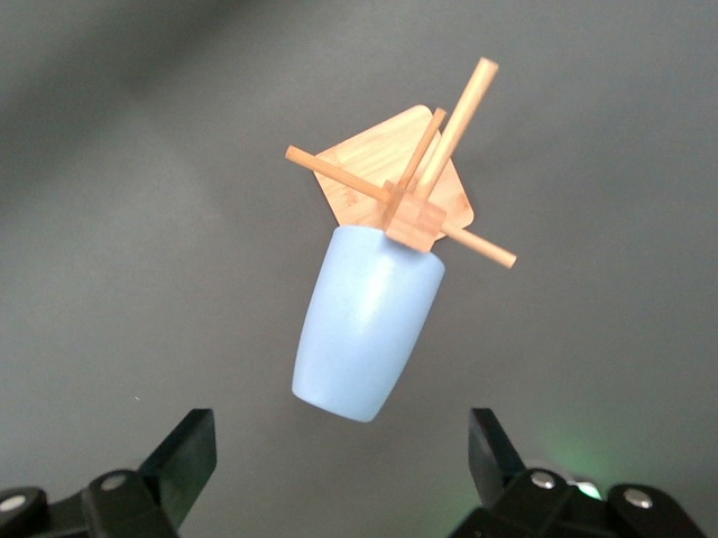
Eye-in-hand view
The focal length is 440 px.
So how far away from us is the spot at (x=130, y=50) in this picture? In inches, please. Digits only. 20.6
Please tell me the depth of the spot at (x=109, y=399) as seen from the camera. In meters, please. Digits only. 0.629
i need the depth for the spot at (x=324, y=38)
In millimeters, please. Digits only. 517
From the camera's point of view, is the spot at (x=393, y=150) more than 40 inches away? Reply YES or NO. NO.
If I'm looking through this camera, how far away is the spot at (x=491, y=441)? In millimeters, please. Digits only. 125
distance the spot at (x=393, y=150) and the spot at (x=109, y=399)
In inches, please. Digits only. 21.1
